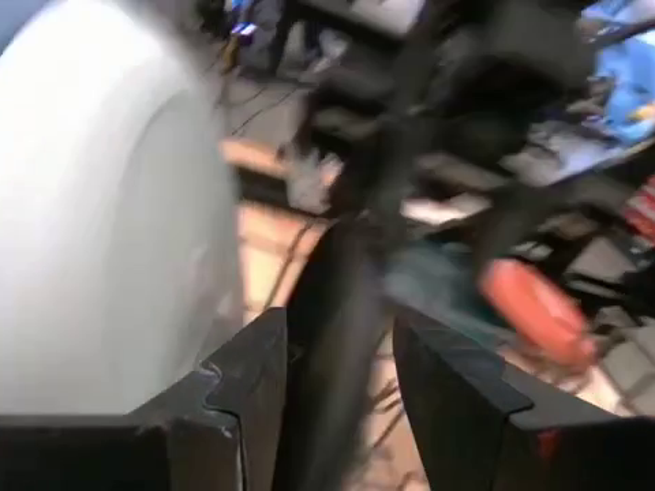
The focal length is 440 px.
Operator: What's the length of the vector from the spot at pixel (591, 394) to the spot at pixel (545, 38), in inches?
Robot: 19.5 inches
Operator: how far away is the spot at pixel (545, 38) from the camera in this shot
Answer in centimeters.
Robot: 21.9 centimeters
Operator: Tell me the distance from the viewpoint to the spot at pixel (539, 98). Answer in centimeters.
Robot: 23.6 centimeters
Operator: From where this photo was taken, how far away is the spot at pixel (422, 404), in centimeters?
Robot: 8.8 centimeters
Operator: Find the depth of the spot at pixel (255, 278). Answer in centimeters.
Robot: 46.9 centimeters
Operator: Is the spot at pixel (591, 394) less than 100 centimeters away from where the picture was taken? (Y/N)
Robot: Y
